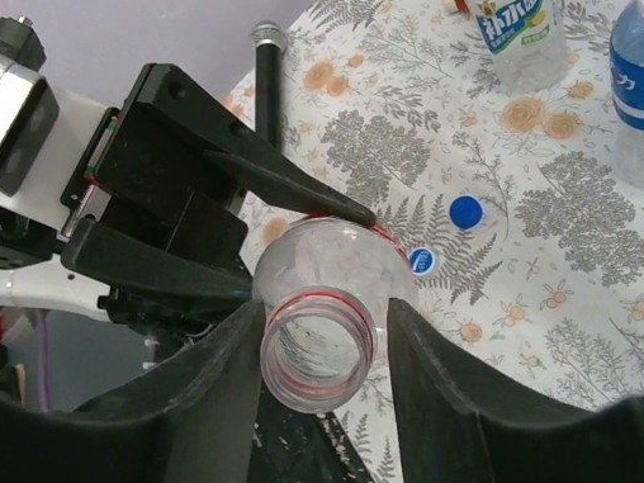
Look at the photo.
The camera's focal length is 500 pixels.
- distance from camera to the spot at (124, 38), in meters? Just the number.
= 0.666
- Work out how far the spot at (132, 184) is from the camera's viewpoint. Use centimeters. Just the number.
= 22.3
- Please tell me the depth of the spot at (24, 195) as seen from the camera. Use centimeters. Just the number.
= 20.5
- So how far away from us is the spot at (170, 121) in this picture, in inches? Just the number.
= 8.7
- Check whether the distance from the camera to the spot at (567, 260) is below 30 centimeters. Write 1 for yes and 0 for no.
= 0
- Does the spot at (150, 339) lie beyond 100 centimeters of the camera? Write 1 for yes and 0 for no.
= 0
